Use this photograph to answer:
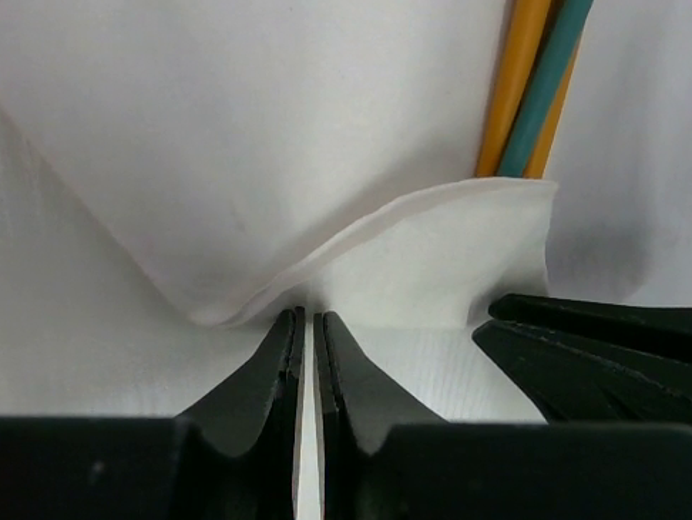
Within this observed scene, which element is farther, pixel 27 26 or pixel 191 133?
pixel 191 133

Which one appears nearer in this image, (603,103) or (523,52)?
(523,52)

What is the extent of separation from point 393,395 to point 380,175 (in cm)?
6.8

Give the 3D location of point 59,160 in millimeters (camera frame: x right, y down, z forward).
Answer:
(-57, -20, 109)

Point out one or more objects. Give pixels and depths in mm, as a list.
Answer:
- slender orange-tan utensil sticks [520,47]: 140 mm
- teal stick [567,47]: 141 mm
- thin white square paper napkin [432,252]: 157 mm

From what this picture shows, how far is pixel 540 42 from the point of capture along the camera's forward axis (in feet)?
0.468

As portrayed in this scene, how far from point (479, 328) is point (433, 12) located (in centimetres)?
9.3

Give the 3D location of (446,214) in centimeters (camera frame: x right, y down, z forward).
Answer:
(2.7, -1.2, 15.2)

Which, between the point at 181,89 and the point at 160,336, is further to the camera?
the point at 160,336

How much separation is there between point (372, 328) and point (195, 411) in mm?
87

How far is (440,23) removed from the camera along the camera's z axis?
13.4 cm

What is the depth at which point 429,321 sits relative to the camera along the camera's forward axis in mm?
173

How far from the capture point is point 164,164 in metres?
0.118

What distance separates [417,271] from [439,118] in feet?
0.138

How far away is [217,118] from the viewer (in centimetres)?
12.0

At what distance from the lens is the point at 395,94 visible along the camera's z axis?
0.136 metres

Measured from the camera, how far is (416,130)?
0.470 ft

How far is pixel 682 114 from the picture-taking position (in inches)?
7.35
